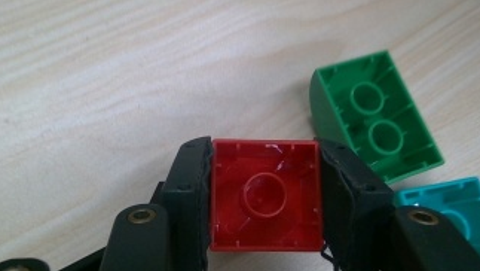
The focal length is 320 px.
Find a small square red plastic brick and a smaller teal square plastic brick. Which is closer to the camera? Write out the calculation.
Small square red plastic brick: pixel (262, 200), depth ≈ 9.3 cm
Smaller teal square plastic brick: pixel (464, 213), depth ≈ 11.7 cm
Compare the depths: 9.3 < 11.7
Closer to the camera: small square red plastic brick
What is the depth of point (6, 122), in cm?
12.8
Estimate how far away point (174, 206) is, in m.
0.076
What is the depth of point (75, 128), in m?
0.130
